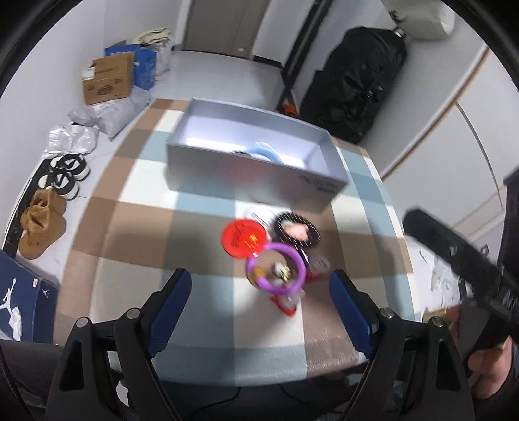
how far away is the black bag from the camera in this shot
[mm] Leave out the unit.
413

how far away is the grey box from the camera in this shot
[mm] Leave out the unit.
235

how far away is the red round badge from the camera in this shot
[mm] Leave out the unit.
184

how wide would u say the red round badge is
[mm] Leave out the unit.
43

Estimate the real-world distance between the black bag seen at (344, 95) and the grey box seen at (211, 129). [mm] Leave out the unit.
397

